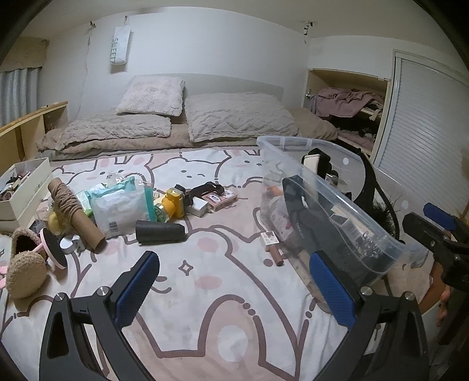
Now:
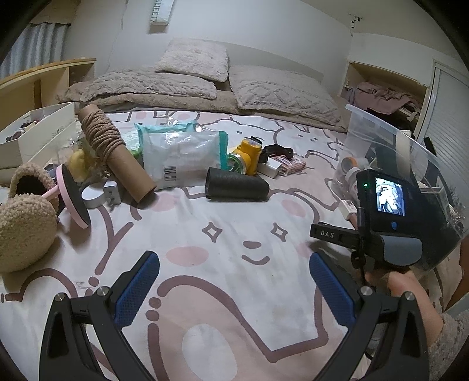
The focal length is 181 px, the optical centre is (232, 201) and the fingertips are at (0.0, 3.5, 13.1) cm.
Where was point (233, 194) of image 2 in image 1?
[157, 239]
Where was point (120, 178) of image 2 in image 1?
[81, 233]
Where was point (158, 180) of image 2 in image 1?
[106, 232]
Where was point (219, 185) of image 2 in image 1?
[143, 234]
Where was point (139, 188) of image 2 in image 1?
[93, 240]
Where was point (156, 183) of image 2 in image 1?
[104, 234]
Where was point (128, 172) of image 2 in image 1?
[84, 229]
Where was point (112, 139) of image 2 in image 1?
[71, 206]
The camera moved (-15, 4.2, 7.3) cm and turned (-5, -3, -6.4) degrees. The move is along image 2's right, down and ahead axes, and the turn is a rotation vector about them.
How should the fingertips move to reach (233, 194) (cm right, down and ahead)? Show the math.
In image 1: (157, 239)
Lens distortion: too large to triangulate
Depth ≈ 28.7 cm
Right of the camera = (x - centre x) × depth / focal length = (233 - 232) × 28.7 / 181 = 0.2 cm
Down from the camera = (y - centre y) × depth / focal length = (194 - 201) × 28.7 / 181 = -1.1 cm
Offset = (right, down, depth) - fingertips = (0.2, -1.1, 28.7) - (0.0, 3.5, 13.1) = (0.2, -4.6, 15.6) cm
Would the fingertips close on that exact spot? no
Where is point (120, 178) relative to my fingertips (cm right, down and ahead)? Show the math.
In image 1: (81, 233)
Lens distortion: too large to triangulate
Depth ≈ 23.2 cm
Right of the camera ≈ -16.9 cm
Down from the camera ≈ -3.4 cm
Offset = (right, down, depth) - fingertips = (-16.9, -3.4, 23.2) - (0.0, 3.5, 13.1) = (-16.9, -6.9, 10.1) cm
Would the fingertips close on that exact spot? no
